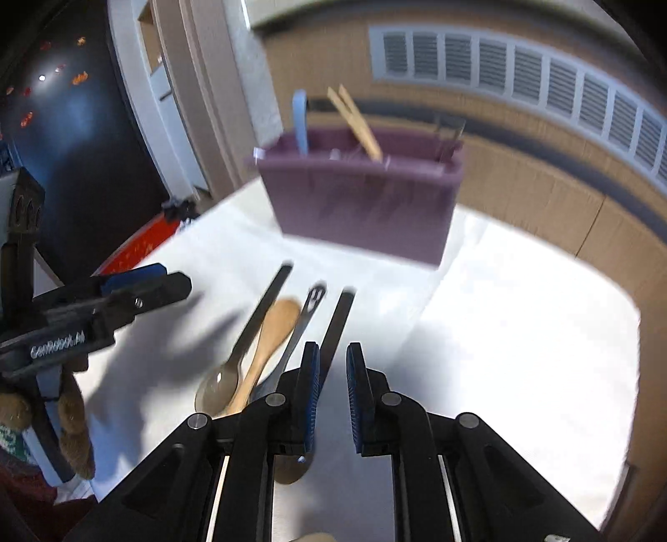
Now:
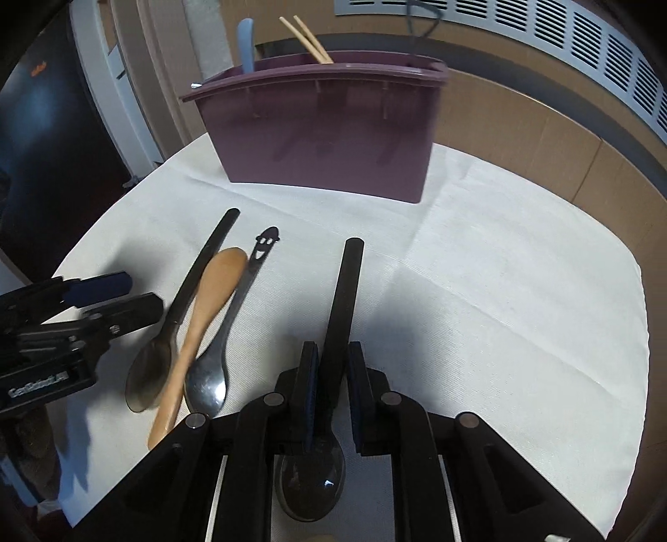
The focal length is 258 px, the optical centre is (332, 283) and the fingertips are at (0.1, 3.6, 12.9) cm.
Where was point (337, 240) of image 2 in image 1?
[372, 297]
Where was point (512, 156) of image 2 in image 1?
[523, 213]
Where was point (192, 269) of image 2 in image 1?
[257, 310]
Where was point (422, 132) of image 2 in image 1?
[443, 216]
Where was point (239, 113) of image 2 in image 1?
[295, 184]
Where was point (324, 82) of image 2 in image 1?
[368, 175]
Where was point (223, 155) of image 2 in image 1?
[278, 213]
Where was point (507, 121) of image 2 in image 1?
[519, 185]
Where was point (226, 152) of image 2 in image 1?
[281, 211]
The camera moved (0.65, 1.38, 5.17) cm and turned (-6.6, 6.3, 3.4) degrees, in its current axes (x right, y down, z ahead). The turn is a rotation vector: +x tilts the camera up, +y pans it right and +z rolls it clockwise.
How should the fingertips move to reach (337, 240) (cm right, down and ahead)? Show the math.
Match in image 1: (372, 297)
Lens distortion: small
Without the rotation = (372, 297) rotated by (6.6, -6.3, -3.4) degrees = (343, 266)
Disparity in y = 266 - 240 = 26 px
Pixels from centre = 266 - 283 = -17 px
Depth = (focal length * move down - pixels from centre * move ahead) / disparity = (258 * 1.38 - (-17) * 5.17) / 26 = (356.04 - (-87.89)) / 26 = 443.93 / 26 = 17.1 cm
Right of the camera = (x - centre x) * depth / focal length = (337 - 332) * 17.1 / 258 = 0.3 cm
Down from the camera = (y - centre y) * depth / focal length = (240 - 283) * 17.1 / 258 = -2.9 cm
From the fingertips = (right, down, depth) - fingertips = (0.3, -2.9, 17.1) - (0.1, 3.6, 12.9) = (0.2, -6.5, 4.2) cm
If I closed now, would that point be between the fingertips? no
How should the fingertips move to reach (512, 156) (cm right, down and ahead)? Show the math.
Match in image 1: (523, 213)
Lens distortion: too large to triangulate
Depth: about 19.9 cm
Right of the camera: about 19.2 cm
Down from the camera: about -13.5 cm
From the fingertips = (right, down, depth) - fingertips = (19.2, -13.5, 19.9) - (0.1, 3.6, 12.9) = (19.1, -17.1, 7.0) cm
If I closed now, would that point be between the fingertips? no
